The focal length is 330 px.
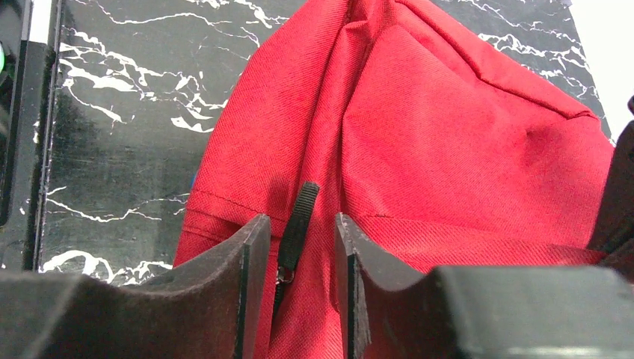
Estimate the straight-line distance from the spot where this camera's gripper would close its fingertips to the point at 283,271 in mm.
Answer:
32

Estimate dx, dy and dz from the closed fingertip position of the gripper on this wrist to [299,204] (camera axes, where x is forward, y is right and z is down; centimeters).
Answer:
(1.0, -0.1, -0.7)

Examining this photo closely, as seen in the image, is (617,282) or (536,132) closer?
(617,282)

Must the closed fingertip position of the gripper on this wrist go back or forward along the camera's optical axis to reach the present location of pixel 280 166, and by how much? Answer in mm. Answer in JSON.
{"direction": "forward", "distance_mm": 30}

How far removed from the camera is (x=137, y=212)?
211mm

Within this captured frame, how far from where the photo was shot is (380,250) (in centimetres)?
9.7

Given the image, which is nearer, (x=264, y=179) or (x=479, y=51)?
(x=264, y=179)

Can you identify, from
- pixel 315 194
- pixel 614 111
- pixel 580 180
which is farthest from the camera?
pixel 614 111

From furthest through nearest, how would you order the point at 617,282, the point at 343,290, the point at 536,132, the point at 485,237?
the point at 536,132 → the point at 485,237 → the point at 343,290 → the point at 617,282

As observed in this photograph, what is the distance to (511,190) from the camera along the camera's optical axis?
0.233 metres

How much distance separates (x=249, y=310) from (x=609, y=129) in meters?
0.642

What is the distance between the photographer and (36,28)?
0.216 metres

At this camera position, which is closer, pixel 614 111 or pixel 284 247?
pixel 284 247

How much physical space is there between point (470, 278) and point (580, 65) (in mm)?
669

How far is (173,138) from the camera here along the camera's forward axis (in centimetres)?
23.3

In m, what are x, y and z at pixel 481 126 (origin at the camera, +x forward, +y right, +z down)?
(0.241, 0.123, -0.042)

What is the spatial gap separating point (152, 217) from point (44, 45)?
0.448 feet

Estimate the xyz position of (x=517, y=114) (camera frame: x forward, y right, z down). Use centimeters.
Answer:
(27.4, 17.1, -5.9)

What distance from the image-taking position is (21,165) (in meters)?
0.194

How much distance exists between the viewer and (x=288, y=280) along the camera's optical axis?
16.3cm

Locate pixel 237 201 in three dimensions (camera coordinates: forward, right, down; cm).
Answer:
(16.6, -4.1, 1.0)

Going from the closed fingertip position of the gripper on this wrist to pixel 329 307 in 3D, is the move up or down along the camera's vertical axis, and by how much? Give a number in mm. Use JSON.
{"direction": "down", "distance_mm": 40}

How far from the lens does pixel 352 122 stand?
0.630 ft

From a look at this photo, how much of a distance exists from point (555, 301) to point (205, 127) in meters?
0.244

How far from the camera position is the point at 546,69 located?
1.549 ft

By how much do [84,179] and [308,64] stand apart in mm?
159

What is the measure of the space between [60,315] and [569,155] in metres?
0.308
